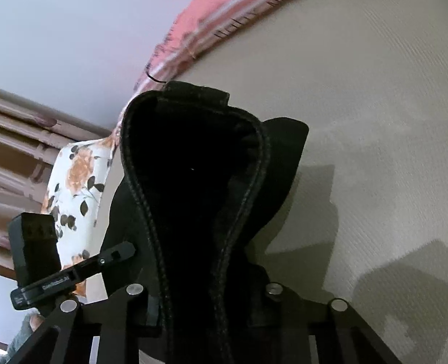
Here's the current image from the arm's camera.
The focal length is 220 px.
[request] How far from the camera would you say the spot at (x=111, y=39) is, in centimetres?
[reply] ~53.5 cm
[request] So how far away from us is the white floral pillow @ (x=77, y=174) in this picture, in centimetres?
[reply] ~72.0 cm
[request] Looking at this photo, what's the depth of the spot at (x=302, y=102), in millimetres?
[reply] ~192 mm
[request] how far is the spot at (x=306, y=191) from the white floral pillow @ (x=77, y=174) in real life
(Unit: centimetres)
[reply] ~83.8 cm
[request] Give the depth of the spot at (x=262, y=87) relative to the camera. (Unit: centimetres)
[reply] ~24.1 cm
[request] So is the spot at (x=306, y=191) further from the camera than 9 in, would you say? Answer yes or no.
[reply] no
